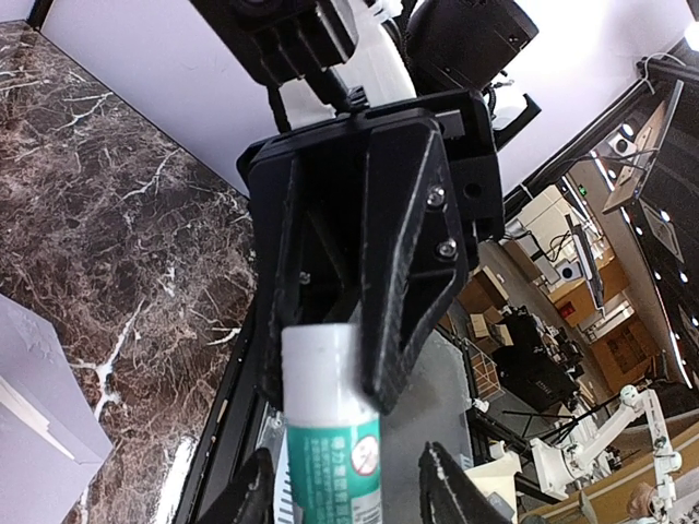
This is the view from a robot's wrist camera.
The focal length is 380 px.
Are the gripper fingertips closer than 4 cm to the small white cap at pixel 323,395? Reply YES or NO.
YES
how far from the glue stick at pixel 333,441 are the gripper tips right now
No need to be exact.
The fingertips are 1 in from the glue stick at pixel 333,441.
